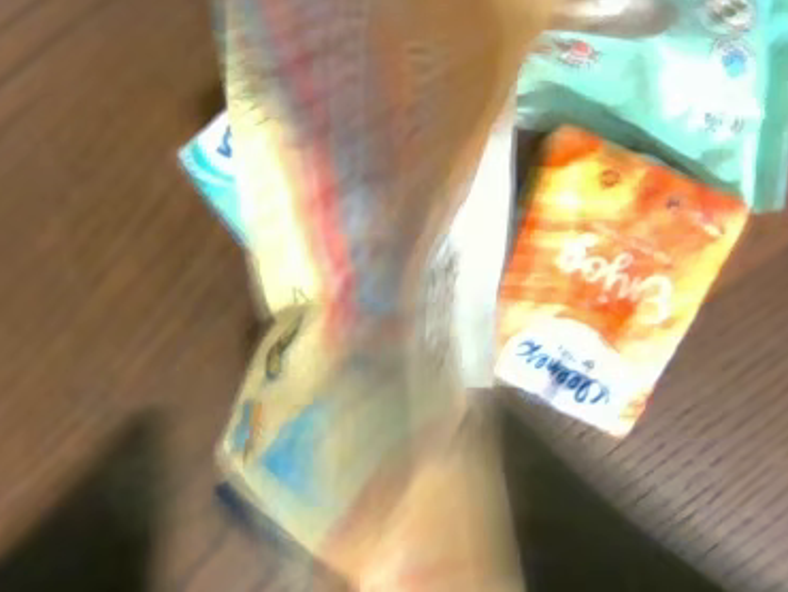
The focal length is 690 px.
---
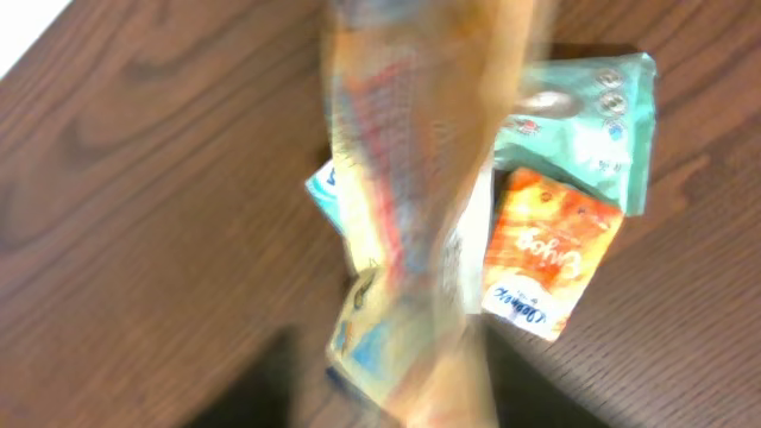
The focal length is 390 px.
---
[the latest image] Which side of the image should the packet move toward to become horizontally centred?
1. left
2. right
1.
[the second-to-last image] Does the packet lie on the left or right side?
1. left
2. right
2.
